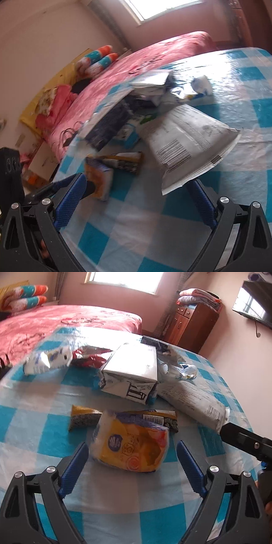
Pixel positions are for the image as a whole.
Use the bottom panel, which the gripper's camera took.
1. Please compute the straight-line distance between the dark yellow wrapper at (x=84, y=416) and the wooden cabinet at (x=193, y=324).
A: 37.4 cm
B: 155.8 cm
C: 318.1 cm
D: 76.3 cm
B
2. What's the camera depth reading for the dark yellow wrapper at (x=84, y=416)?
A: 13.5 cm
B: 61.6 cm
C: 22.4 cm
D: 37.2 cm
A
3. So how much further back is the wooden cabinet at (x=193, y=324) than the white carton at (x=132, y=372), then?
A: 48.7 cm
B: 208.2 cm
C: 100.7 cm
C
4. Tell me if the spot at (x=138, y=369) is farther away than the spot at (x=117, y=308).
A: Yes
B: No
B
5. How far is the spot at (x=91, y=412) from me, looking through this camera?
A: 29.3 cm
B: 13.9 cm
B
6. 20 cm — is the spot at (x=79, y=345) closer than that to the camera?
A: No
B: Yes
A
